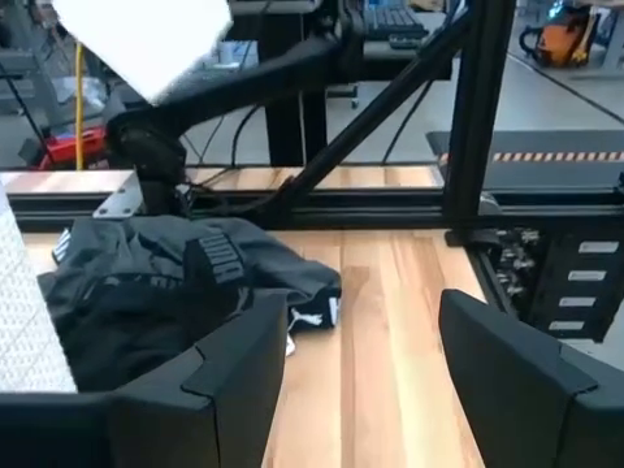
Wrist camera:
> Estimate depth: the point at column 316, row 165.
47.2 centimetres
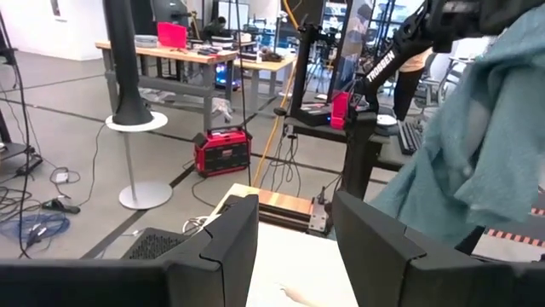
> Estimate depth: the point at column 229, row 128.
256.2 centimetres
